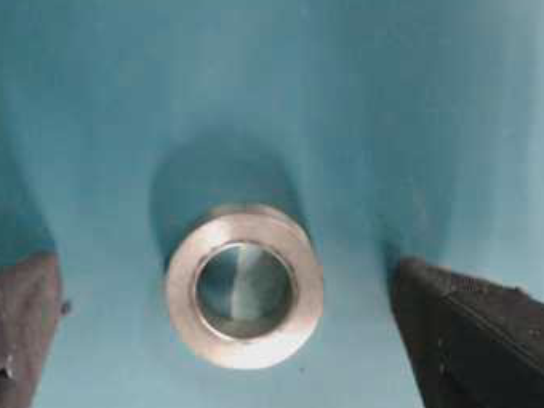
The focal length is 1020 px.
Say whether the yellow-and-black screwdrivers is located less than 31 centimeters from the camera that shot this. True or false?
I can't see the yellow-and-black screwdrivers here.
